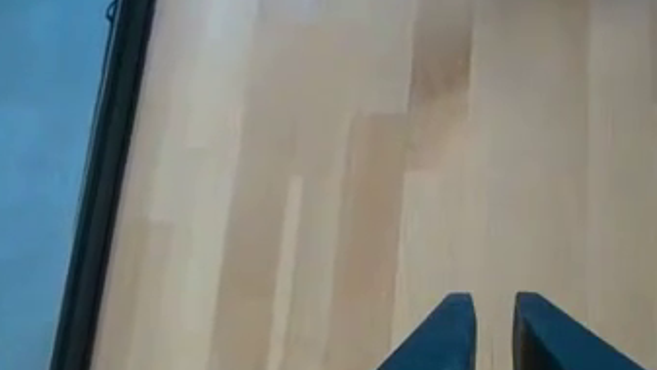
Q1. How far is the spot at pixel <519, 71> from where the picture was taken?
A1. Estimated at 48.6 centimetres.

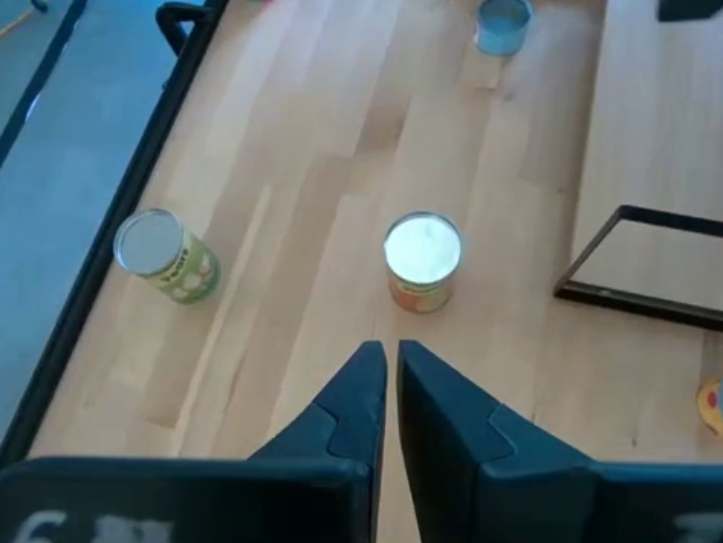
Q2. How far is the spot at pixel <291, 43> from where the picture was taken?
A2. Estimated at 64.1 centimetres.

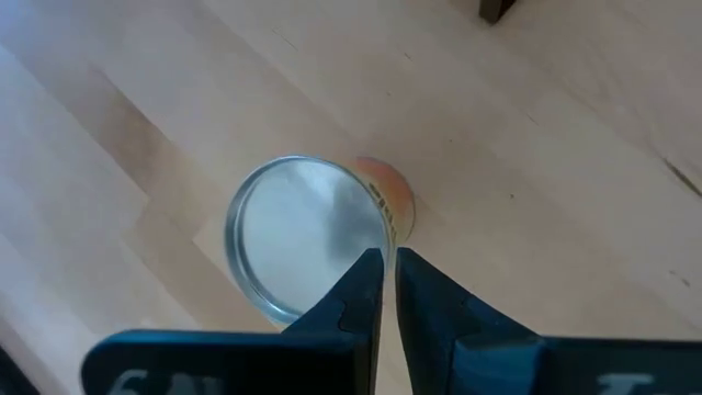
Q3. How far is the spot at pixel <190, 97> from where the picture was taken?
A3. Estimated at 25.4 centimetres.

